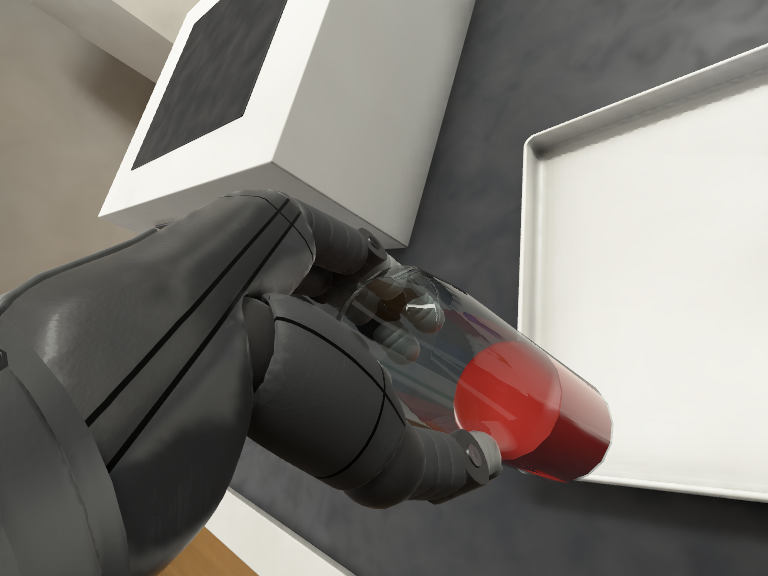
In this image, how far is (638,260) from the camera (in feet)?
1.110

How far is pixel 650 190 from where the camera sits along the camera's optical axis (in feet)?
1.149

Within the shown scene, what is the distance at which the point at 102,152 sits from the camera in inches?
118.97

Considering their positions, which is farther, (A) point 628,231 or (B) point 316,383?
(A) point 628,231

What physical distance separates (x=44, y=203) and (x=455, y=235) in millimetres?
3160

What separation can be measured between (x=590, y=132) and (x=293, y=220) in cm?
37.0

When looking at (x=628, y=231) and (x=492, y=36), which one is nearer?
(x=628, y=231)

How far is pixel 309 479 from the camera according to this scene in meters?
0.494

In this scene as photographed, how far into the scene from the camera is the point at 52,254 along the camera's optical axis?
2852 millimetres

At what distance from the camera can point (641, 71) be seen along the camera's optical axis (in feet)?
1.300

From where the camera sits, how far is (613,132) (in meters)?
0.388

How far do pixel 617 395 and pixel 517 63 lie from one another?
358 mm

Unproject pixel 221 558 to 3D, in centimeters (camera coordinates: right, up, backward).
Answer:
(-64.9, -108.0, -191.0)

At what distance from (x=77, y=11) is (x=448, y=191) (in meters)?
2.730

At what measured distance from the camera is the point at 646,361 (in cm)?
31.2

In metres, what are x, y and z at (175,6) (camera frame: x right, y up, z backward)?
(-1.043, 1.408, -2.393)

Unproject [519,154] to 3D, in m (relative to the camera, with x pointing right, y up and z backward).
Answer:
(0.129, 0.127, -0.455)

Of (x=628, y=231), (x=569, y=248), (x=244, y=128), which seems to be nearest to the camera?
(x=628, y=231)

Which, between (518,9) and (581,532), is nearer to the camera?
(581,532)

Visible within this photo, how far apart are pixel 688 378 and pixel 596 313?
0.072m

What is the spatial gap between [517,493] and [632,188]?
0.241 meters

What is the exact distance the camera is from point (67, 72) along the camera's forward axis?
2883 mm

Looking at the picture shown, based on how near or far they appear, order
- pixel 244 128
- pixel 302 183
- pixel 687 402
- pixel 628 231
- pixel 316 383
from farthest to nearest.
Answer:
pixel 244 128 → pixel 302 183 → pixel 628 231 → pixel 687 402 → pixel 316 383
